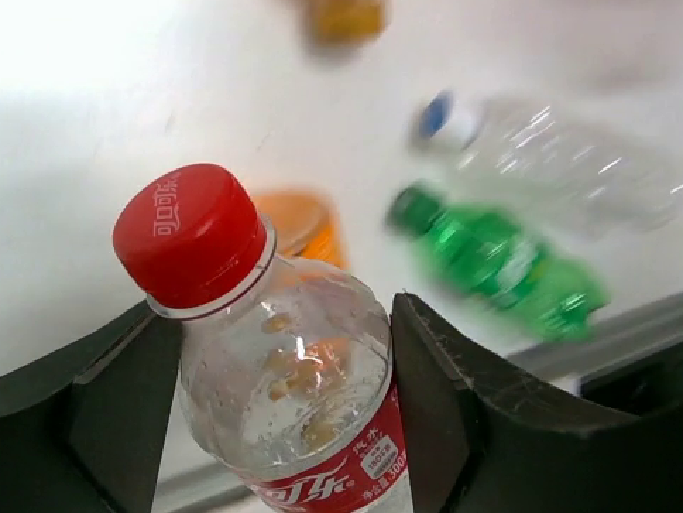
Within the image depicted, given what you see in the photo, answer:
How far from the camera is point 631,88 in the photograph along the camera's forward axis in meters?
0.47

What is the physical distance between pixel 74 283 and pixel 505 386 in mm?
249

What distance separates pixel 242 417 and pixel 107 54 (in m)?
0.21

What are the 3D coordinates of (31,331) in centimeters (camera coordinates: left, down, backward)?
(15.6, 3.8, -26.9)

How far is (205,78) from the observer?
0.29 m

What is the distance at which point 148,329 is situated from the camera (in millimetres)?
114

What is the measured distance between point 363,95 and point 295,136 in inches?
2.06

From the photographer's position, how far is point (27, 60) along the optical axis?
0.24m

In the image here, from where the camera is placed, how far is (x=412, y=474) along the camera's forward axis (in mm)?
120

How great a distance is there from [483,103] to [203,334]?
28.1 cm

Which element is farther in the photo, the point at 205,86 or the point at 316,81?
the point at 316,81

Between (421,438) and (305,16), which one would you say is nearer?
(421,438)

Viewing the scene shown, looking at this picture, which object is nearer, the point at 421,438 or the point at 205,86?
the point at 421,438

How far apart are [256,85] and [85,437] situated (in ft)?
0.83

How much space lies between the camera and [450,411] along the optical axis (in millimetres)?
86

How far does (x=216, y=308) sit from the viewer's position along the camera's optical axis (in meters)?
0.12

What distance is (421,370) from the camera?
4.29 inches

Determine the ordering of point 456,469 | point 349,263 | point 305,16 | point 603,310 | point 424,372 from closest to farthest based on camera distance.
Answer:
point 456,469, point 424,372, point 305,16, point 349,263, point 603,310

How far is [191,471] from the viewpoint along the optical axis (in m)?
0.33

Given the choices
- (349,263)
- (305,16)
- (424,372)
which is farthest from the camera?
(349,263)

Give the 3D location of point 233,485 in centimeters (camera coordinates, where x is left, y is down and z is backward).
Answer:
(6.8, 14.4, -34.9)

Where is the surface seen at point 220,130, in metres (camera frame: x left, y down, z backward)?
(0.066, -0.069, -0.298)

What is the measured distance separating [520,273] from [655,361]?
0.28 meters
